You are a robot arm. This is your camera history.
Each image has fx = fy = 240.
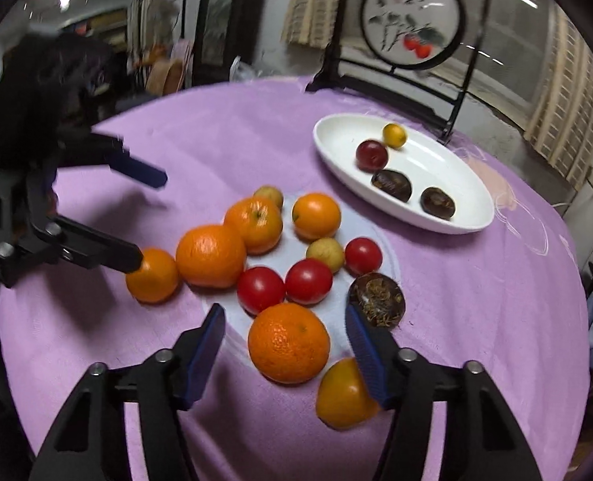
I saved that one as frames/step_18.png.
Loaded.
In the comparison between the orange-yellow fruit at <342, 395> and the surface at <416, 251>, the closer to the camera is the orange-yellow fruit at <342, 395>.
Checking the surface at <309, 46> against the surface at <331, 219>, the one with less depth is the surface at <331, 219>.
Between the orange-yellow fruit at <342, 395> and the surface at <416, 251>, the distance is fifteen centimetres.
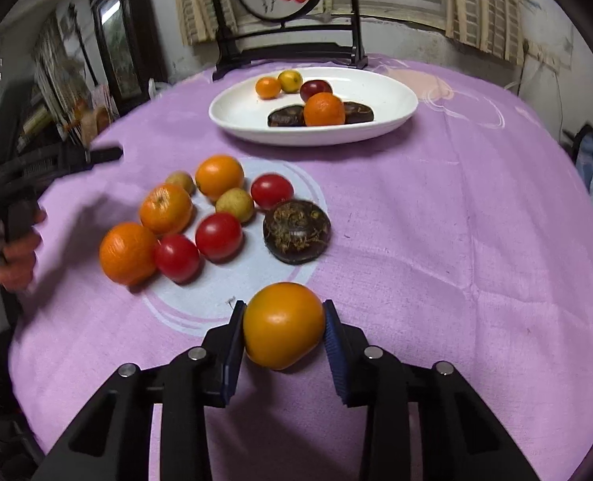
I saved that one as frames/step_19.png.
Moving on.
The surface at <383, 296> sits twelve centimetres from the camera.
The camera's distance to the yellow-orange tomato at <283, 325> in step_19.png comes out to nine centimetres.
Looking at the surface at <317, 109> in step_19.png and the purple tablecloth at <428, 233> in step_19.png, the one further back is the surface at <317, 109> in step_19.png.
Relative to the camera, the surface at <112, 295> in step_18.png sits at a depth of thirteen centimetres.
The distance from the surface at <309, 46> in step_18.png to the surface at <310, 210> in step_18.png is one hundred forty-one centimetres.
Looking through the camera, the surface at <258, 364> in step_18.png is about eleven centimetres away.
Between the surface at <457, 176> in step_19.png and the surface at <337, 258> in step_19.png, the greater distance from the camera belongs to the surface at <457, 176> in step_19.png.
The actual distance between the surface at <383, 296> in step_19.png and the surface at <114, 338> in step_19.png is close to seventeen centimetres.
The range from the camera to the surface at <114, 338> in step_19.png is twelve centimetres.
